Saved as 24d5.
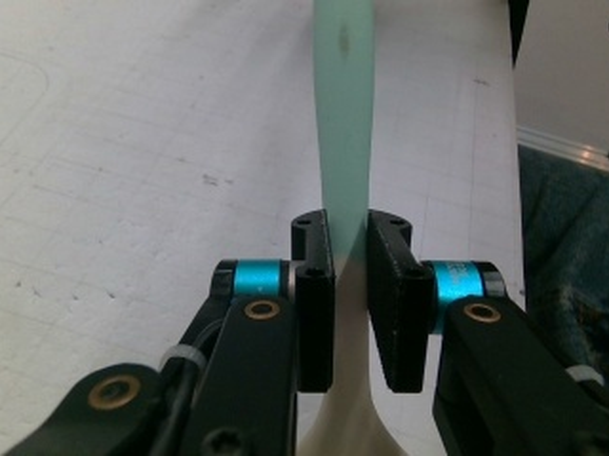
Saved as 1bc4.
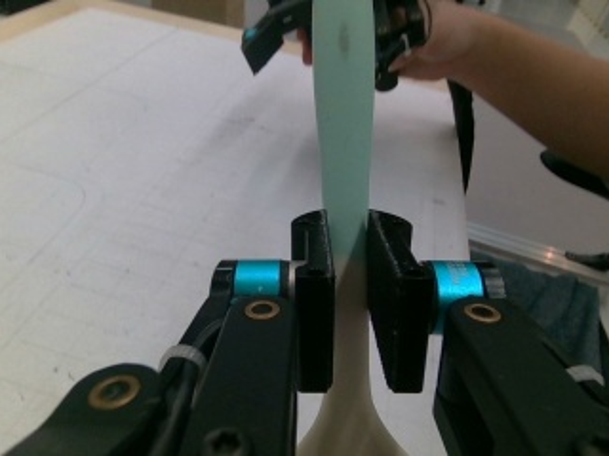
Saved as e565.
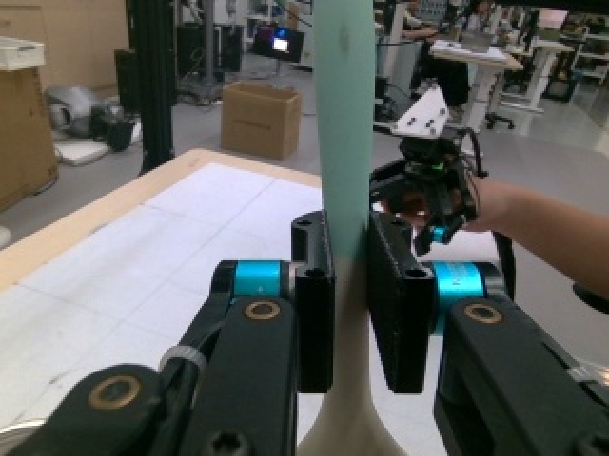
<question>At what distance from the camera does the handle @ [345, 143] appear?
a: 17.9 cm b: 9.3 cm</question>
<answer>b</answer>
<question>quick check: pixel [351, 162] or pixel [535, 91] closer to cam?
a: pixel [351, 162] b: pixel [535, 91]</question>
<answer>a</answer>
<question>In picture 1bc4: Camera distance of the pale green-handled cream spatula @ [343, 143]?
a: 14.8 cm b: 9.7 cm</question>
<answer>b</answer>
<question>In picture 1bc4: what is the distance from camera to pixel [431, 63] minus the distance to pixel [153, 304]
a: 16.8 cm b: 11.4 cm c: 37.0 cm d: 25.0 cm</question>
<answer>b</answer>
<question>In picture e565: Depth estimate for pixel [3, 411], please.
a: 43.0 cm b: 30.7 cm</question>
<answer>b</answer>
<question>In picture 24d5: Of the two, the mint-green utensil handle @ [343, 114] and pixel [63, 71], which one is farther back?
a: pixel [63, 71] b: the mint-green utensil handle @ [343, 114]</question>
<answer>a</answer>
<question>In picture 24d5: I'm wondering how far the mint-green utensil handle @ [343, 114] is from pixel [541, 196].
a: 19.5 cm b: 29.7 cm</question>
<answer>b</answer>
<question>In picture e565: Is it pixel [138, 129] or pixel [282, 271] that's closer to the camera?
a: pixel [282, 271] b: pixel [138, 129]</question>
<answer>a</answer>
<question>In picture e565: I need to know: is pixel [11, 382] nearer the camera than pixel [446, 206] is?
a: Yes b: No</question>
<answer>a</answer>
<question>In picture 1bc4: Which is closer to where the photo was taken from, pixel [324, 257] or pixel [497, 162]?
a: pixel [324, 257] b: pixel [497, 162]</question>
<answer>a</answer>
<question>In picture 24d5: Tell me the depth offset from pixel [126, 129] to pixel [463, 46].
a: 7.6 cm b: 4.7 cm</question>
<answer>a</answer>
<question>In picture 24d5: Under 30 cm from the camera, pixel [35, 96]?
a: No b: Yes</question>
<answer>b</answer>
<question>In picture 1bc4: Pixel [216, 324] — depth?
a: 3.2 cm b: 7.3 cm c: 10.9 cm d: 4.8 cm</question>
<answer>b</answer>
